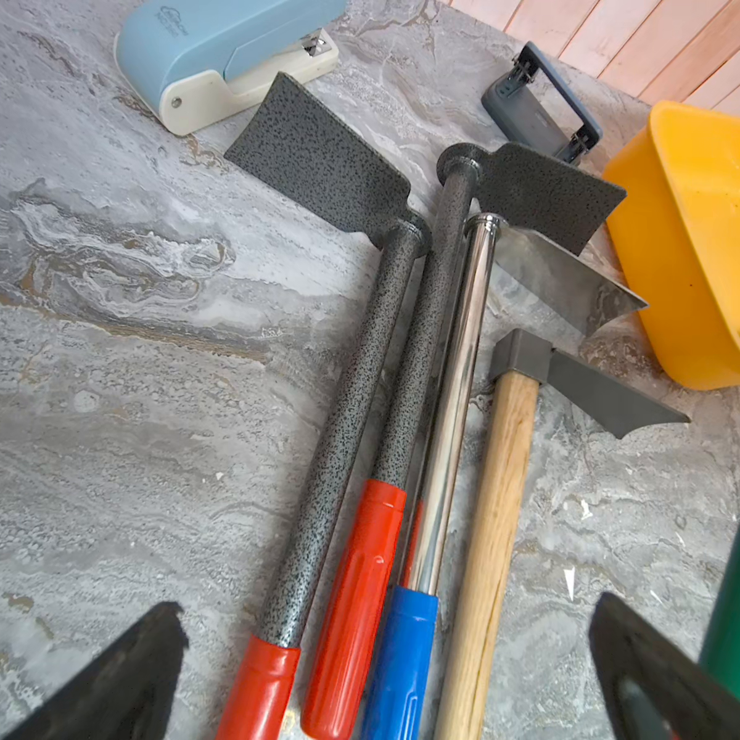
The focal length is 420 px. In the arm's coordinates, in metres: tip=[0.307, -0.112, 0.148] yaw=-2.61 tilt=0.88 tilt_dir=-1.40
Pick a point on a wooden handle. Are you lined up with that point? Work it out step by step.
Wooden handle: pixel (517, 391)
Going straight down, the gripper lands at: (293, 573)
Error right in the image ≈ 0.136 m
Error up in the image ≈ 0.097 m
Image right, in the arm's axes = (cos(yaw), sin(yaw)) = (cos(-2.61), sin(-2.61)) = (-0.862, -0.507)
Image up, in the arm's axes = (-sin(yaw), cos(yaw)) = (0.507, -0.862)
Move = error right · image right + error up · image up = 0.136 · (-0.862, -0.507) + 0.097 · (0.507, -0.862) = (-0.068, -0.153) m
New position = tip + move = (0.307, -0.112) + (-0.068, -0.153) = (0.239, -0.265) m
Length of the move = √((-0.068)² + (-0.153)²) = 0.167 m
Lined up (within 0.02 m)? 0.167 ≥ 0.02, so no
